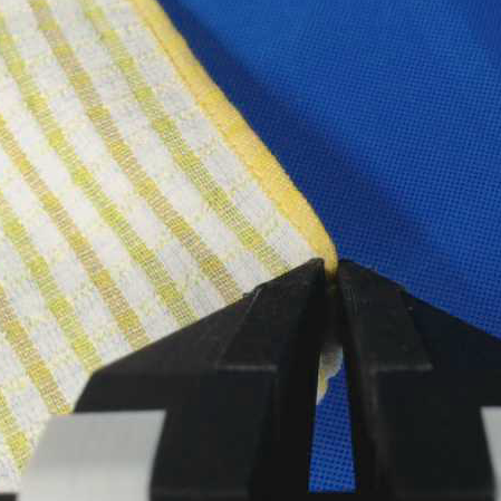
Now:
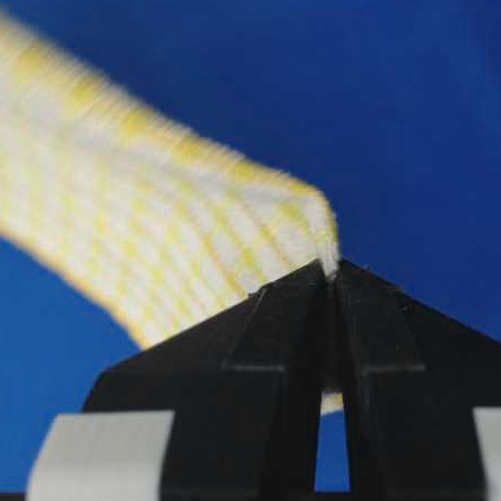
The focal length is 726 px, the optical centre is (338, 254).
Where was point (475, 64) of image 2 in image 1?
out of view
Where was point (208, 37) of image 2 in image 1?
out of view
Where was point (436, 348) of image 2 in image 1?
on the gripper
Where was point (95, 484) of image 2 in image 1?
on the gripper
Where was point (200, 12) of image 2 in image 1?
out of view
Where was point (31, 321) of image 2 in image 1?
out of view
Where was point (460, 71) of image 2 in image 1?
out of view
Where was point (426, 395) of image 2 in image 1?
on the gripper
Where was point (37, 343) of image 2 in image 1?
out of view
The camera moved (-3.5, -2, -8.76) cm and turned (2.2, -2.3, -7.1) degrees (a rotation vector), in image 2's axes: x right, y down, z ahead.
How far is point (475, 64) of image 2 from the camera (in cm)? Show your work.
Same point in image 1: out of view, so can't triangulate
Depth ≈ 34.3 cm
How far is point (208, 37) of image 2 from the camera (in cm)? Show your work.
Same point in image 1: out of view, so can't triangulate
Depth ≈ 35.0 cm
